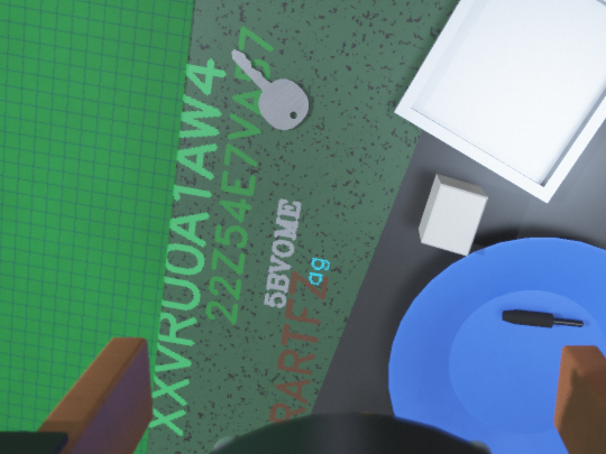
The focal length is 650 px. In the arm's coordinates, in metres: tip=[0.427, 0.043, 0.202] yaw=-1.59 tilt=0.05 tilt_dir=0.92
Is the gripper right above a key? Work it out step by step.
Key: at (276, 96)
Spot straight below the gripper: (371, 188)
Offset right in the picture ≈ -0.054 m
Offset up in the picture ≈ 0.050 m
Picture right, in the arm's axes = (cos(yaw), sin(yaw)) = (cos(-1.59), sin(-1.59)) = (-0.019, -1.000)
Picture up, in the arm's axes = (-sin(yaw), cos(yaw)) = (1.000, -0.019)
Move = offset right × picture right + offset up × picture up = -0.054 × (-0.019, -1.000) + 0.050 × (1.000, -0.019) = (0.051, 0.053) m
Goal = tip + move = (0.427, 0.043) + (0.051, 0.053) = (0.478, 0.096) m
Distance to move = √(0.051² + 0.053²) = 0.074 m
Lined up (within 0.02 m)? 0.074 ≥ 0.02, so no
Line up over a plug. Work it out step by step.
Plug: at (536, 318)
Spot straight below the gripper: (371, 188)
Offset right in the picture ≈ 0.096 m
Offset up in the picture ≈ -0.071 m
Picture right, in the arm's axes = (cos(yaw), sin(yaw)) = (cos(-1.59), sin(-1.59)) = (-0.019, -1.000)
Picture up, in the arm's axes = (-sin(yaw), cos(yaw)) = (1.000, -0.019)
Move = offset right × picture right + offset up × picture up = 0.096 × (-0.019, -1.000) + (-0.071) × (1.000, -0.019) = (-0.073, -0.095) m
Goal = tip + move = (0.427, 0.043) + (-0.073, -0.095) = (0.354, -0.052) m
Distance to move = √((-0.073)² + (-0.095)²) = 0.120 m
Lined up to begin with (within 0.02 m)? 0.120 ≥ 0.02, so no
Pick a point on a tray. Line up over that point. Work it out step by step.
Tray: at (529, 66)
Spot straight below the gripper: (371, 188)
Offset right in the picture ≈ 0.083 m
Offset up in the picture ≈ 0.069 m
Picture right, in the arm's axes = (cos(yaw), sin(yaw)) = (cos(-1.59), sin(-1.59)) = (-0.019, -1.000)
Picture up, in the arm's axes = (-sin(yaw), cos(yaw)) = (1.000, -0.019)
Move = offset right × picture right + offset up × picture up = 0.083 × (-0.019, -1.000) + 0.069 × (1.000, -0.019) = (0.067, -0.084) m
Goal = tip + move = (0.427, 0.043) + (0.067, -0.084) = (0.494, -0.041) m
Distance to move = √(0.067² + (-0.084)²) = 0.107 m
Lined up to begin with (within 0.02 m)? 0.107 ≥ 0.02, so no
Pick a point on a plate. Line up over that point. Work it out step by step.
Plate: at (519, 364)
Spot straight below the gripper: (371, 188)
Offset right in the picture ≈ 0.090 m
Offset up in the picture ≈ -0.104 m
Picture right, in the arm's axes = (cos(yaw), sin(yaw)) = (cos(-1.59), sin(-1.59)) = (-0.019, -1.000)
Picture up, in the arm's axes = (-sin(yaw), cos(yaw)) = (1.000, -0.019)
Move = offset right × picture right + offset up × picture up = 0.090 × (-0.019, -1.000) + (-0.104) × (1.000, -0.019) = (-0.106, -0.088) m
Goal = tip + move = (0.427, 0.043) + (-0.106, -0.088) = (0.321, -0.045) m
Distance to move = √((-0.106)² + (-0.088)²) = 0.138 m
Lined up to begin with (within 0.02 m)? 0.138 ≥ 0.02, so no
